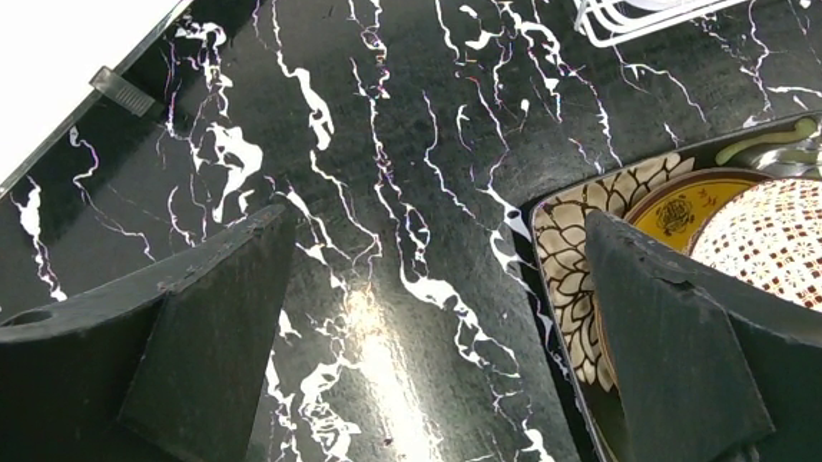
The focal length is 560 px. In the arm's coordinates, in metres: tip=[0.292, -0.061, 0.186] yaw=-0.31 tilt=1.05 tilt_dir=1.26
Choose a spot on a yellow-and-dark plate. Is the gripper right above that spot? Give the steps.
Yellow-and-dark plate: pixel (673, 212)
Where the gripper would land: (446, 238)
Error right in the image ~ 0.125 m
Error up in the image ~ 0.015 m
Image right, in the arm's axes = (cos(yaw), sin(yaw)) = (cos(-0.31), sin(-0.31)) = (0.952, -0.305)
Image up, in the arm's axes = (-sin(yaw), cos(yaw)) = (0.305, 0.952)
Move = error right * image right + error up * image up = 0.125 * (0.952, -0.305) + 0.015 * (0.305, 0.952) = (0.124, -0.024) m
Target = tip + move = (0.292, -0.061) + (0.124, -0.024) = (0.416, -0.085) m
Distance to move = sqrt(0.124**2 + (-0.024)**2) = 0.126 m
Lined up (within 0.02 m)? 0.126 >= 0.02, so no
